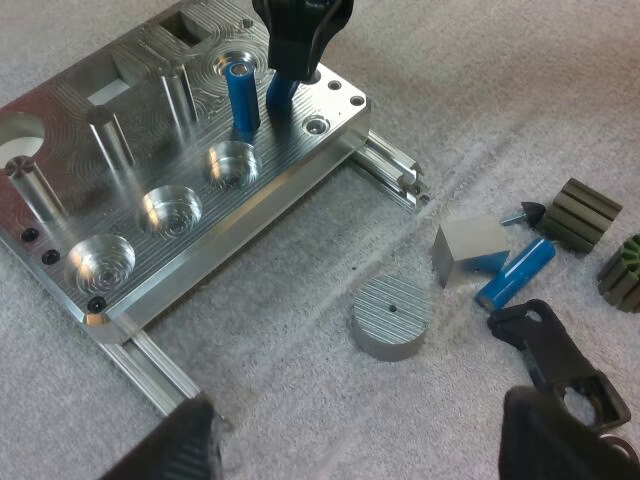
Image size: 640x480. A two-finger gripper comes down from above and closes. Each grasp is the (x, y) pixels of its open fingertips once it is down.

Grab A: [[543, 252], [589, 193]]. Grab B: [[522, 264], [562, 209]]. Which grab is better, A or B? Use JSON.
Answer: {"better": "A", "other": "finger_hits_object"}

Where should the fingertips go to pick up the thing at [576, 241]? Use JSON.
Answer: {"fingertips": [[503, 208], [627, 232]]}

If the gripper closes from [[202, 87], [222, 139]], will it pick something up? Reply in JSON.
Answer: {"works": false, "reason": "slips"}

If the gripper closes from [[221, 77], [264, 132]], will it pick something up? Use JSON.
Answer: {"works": true}

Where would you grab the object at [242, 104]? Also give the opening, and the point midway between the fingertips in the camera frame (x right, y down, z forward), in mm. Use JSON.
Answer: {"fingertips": [[214, 108], [274, 101]], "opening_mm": 40, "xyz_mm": [-59, -98, 409]}

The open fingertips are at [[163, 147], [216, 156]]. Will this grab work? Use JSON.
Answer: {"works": false, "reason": "misses"}

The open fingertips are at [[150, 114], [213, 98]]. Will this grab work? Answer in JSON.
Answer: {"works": true}

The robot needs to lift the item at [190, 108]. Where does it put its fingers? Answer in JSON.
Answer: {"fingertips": [[154, 103], [206, 108]]}

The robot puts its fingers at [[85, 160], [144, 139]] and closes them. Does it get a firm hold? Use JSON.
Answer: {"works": true}

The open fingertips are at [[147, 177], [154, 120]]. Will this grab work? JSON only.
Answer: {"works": false, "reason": "slips"}

